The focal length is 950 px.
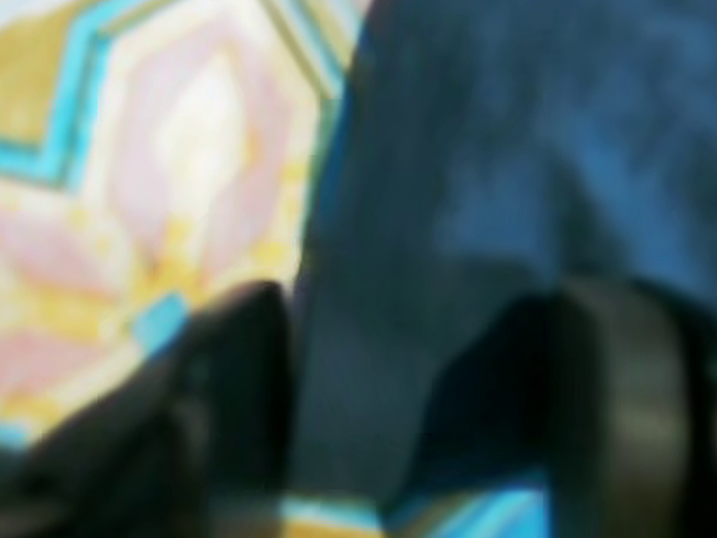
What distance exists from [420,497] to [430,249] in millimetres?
31

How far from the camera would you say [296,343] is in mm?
117

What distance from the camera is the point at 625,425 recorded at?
83 millimetres

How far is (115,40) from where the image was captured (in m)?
0.124

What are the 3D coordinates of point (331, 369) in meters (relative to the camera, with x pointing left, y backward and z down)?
(0.003, -0.116, 0.012)

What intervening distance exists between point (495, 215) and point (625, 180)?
0.020 m

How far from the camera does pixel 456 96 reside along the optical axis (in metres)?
0.124

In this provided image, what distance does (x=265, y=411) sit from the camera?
107 mm

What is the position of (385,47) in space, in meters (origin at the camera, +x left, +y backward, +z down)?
(-0.004, -0.128, -0.028)

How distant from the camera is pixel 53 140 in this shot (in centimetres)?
12.0

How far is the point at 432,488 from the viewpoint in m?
0.115

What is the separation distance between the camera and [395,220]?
119mm

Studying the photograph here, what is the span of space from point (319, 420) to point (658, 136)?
0.196ft

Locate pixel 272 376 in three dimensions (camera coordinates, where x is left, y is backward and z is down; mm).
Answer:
(10, -109, 13)

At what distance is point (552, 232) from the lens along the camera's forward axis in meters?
0.121

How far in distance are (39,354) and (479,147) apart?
0.192 ft

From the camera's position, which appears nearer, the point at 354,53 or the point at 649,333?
the point at 649,333

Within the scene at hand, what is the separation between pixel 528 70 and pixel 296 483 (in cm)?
6.0

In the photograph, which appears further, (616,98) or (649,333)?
(616,98)

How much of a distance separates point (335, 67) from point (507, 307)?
0.128ft
